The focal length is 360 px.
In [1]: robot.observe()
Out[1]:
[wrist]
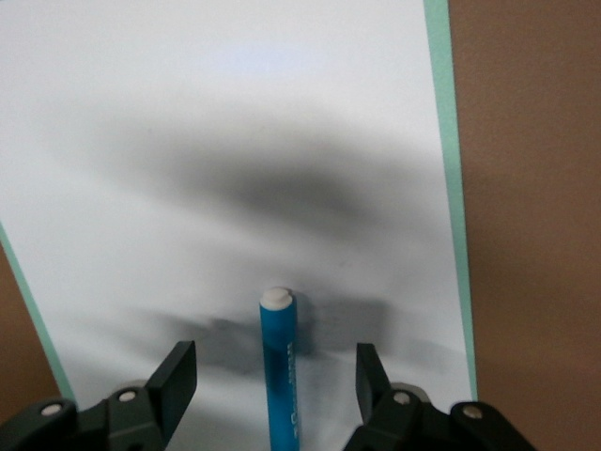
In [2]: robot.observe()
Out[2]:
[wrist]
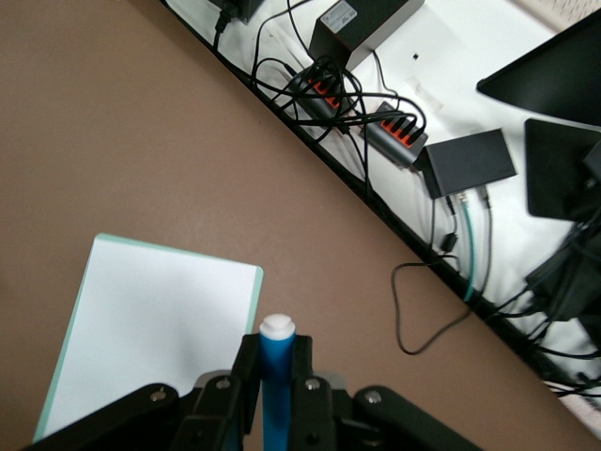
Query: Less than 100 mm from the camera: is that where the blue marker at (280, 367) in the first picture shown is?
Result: no
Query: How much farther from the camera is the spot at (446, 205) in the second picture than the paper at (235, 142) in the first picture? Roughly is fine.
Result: 423 mm
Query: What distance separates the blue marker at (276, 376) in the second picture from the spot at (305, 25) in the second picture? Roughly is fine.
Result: 572 mm
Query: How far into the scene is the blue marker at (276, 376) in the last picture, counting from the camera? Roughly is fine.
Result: 147 mm
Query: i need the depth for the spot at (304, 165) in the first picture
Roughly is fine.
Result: 163 mm
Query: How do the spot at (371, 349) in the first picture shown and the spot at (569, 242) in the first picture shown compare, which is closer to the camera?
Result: the spot at (371, 349) in the first picture shown
